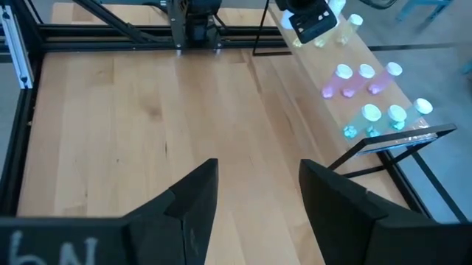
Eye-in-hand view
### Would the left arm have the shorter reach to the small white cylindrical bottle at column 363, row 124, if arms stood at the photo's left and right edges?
no

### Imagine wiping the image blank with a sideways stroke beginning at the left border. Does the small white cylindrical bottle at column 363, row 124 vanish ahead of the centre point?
no

